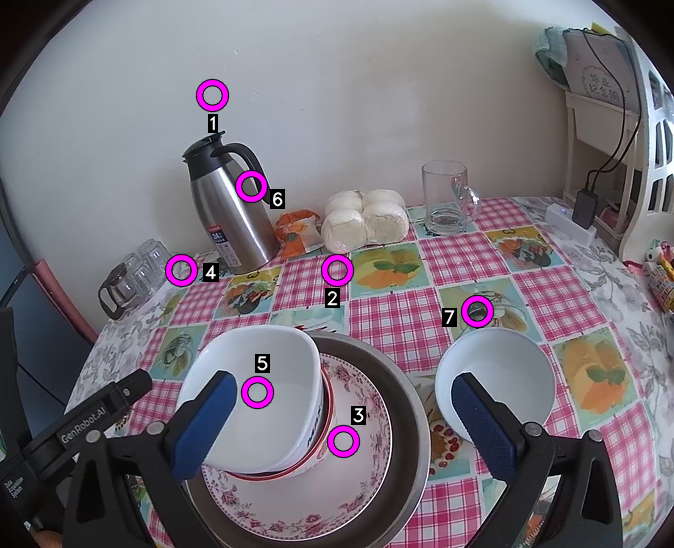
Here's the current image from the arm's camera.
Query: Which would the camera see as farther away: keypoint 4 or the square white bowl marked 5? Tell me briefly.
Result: Keypoint 4, it's more distant.
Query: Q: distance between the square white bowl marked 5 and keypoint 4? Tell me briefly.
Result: Around 55.3cm, point to point.
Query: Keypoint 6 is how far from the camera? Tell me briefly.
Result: I'd estimate 43.3cm.
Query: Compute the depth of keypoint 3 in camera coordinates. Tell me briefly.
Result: The camera is 19.9cm from keypoint 3.
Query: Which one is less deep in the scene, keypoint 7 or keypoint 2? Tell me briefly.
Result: Going with keypoint 7.
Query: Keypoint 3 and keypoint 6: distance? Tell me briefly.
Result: It's about 44.1cm.
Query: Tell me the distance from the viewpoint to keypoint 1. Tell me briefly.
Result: About 37.9cm from the camera.
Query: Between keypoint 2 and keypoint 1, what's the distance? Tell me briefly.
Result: Straight line: 48.2cm.
